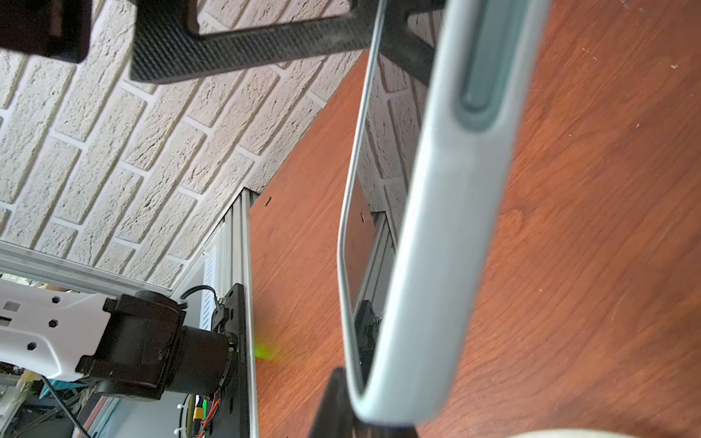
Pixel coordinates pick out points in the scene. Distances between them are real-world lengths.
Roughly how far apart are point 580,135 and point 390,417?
0.219m

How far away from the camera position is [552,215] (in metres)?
0.198

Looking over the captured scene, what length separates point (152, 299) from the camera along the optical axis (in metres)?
0.373

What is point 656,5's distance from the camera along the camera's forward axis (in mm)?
194

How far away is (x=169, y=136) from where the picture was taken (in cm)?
54.9

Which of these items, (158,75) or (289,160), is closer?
(158,75)

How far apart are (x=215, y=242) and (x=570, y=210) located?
585mm

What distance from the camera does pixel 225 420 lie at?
36.9 centimetres

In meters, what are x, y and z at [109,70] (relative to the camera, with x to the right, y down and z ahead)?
(-0.337, -0.196, 0.474)

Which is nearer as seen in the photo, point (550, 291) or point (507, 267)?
point (550, 291)

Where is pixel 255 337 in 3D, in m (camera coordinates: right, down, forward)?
(-0.111, 0.129, 0.411)

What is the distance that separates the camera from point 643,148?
0.569ft

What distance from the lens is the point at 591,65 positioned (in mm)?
212

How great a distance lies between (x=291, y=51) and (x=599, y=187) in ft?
0.598

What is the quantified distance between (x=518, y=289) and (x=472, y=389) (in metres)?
0.061

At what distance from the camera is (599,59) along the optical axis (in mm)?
209

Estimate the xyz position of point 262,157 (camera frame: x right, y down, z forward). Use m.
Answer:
(-0.158, -0.106, 0.609)

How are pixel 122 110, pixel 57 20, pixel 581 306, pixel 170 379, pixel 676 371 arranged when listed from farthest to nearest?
pixel 122 110
pixel 170 379
pixel 581 306
pixel 676 371
pixel 57 20

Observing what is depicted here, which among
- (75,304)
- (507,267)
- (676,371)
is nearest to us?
(676,371)

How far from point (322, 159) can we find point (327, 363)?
0.246 m

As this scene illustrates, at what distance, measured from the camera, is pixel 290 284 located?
0.397 metres

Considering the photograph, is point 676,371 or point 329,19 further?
point 676,371

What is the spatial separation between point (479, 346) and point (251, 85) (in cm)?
48.4
